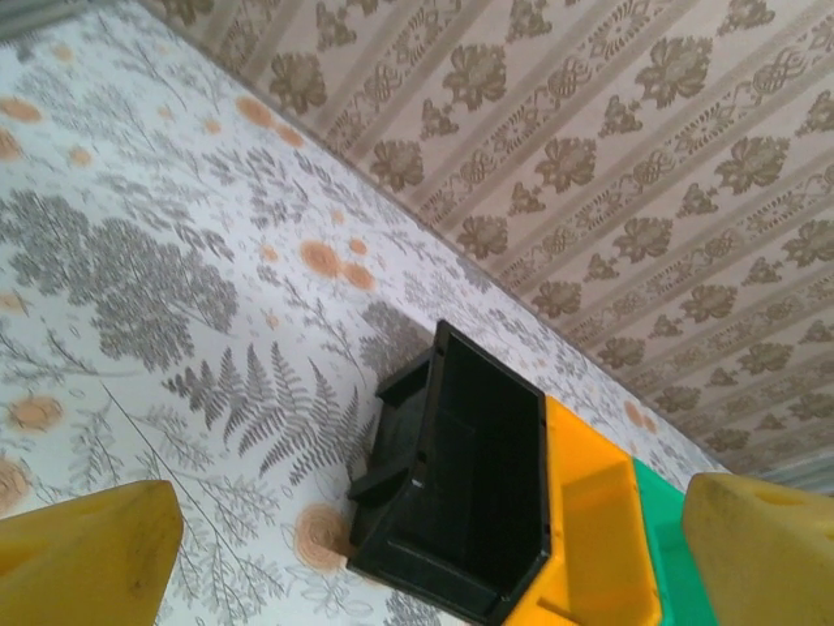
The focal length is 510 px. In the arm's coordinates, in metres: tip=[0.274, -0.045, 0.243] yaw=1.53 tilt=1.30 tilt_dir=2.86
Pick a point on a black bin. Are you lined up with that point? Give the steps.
Black bin: at (450, 528)
Going straight down, the gripper lands: below the picture
Offset right in the picture ≈ 0.210 m
Offset up in the picture ≈ 0.110 m
Picture right, in the arm's axes = (cos(yaw), sin(yaw)) = (cos(1.53), sin(1.53)) = (0.041, 0.999)
Picture up, in the arm's axes = (-sin(yaw), cos(yaw)) = (-0.999, 0.041)
Move = offset right · picture right + offset up · picture up = 0.210 · (0.041, 0.999) + 0.110 · (-0.999, 0.041) = (-0.101, 0.214) m
Goal = tip + move = (0.274, -0.045) + (-0.101, 0.214) = (0.173, 0.169) m
Distance to move = √((-0.101)² + 0.214²) = 0.237 m
Lined up (within 0.02 m)? 0.237 ≥ 0.02, so no
